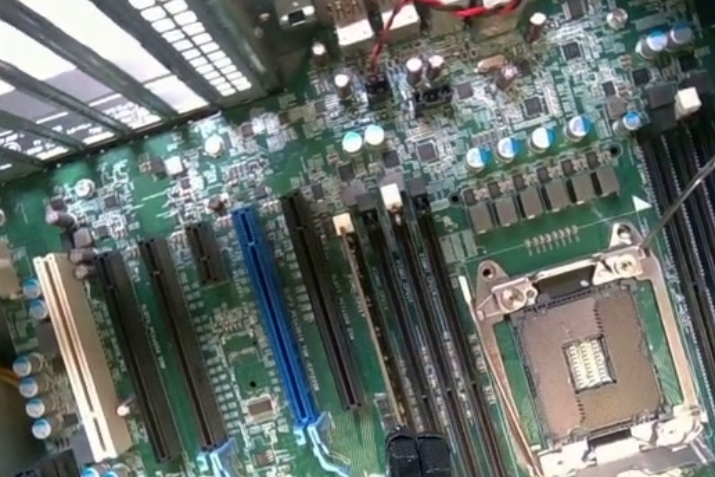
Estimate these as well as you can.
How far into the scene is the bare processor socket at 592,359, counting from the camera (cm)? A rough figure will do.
roughly 22 cm
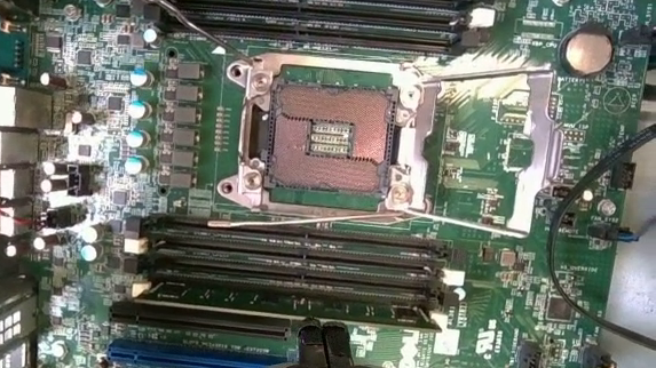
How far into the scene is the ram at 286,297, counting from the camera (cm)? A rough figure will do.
roughly 21 cm
